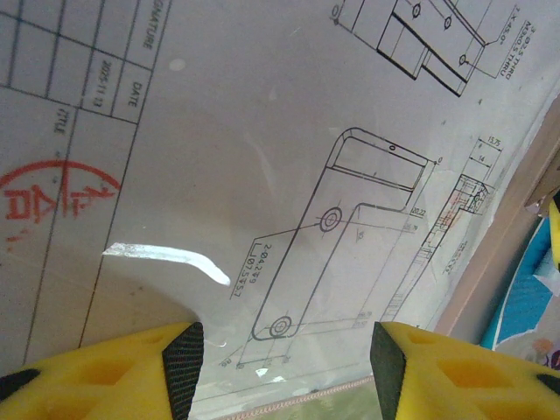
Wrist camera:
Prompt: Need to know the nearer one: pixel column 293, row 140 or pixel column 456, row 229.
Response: Pixel column 293, row 140.

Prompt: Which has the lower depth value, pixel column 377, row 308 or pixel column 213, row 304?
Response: Pixel column 213, row 304.

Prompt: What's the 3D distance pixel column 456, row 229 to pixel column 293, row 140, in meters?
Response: Approx. 0.108 meters.

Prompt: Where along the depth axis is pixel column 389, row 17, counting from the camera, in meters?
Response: Approx. 0.081 meters.

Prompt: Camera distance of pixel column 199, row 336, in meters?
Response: Approx. 0.090 meters.

